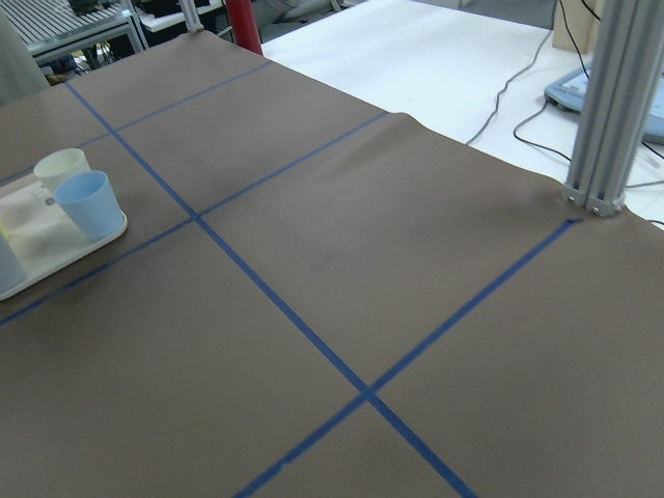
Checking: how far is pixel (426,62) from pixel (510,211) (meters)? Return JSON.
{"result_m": 0.748}
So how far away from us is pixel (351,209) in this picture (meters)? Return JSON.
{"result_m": 0.692}
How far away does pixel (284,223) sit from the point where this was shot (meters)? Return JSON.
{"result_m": 0.689}
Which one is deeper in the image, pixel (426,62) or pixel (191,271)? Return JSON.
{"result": "pixel (426,62)"}
